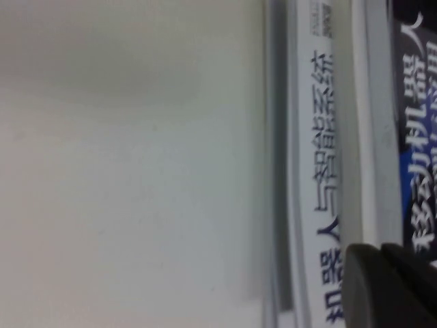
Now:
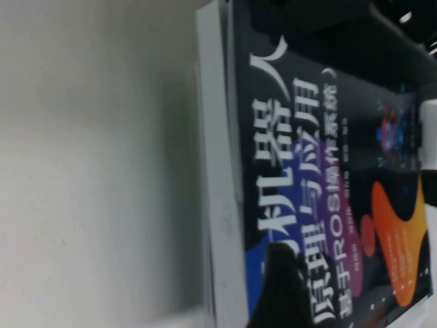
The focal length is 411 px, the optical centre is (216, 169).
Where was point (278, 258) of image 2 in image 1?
on the gripper
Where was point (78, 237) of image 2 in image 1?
[165, 127]
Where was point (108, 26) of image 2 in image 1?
out of view
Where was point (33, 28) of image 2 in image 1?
out of view
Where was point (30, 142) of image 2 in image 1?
[130, 47]
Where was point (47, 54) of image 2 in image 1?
out of view
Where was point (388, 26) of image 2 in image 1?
out of view
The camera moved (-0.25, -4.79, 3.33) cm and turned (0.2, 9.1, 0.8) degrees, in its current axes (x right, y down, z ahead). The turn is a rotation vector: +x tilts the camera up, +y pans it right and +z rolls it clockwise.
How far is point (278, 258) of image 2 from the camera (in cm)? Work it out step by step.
Match in image 1: it moves with the camera, so can't triangulate
Depth by eye ≈ 9.9 cm
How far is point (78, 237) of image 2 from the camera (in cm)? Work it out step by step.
Match in image 1: (165, 127)
Lens distortion: small
With the camera's turn undone = (165, 127) rotated by (-0.2, -9.1, -0.8) degrees = (96, 128)
Disparity in y = 128 − 237 = -109 px
Pixels from centre = 128 − 169 = -41 px
Depth = (focal length × move down − pixels from centre × move ahead) / disparity = (411 × (-4.79) − (-41) × 3.33) / (-109) = (-1968.69 − (-136.53)) / (-109) = -1832.16 / (-109) = 16.8 cm
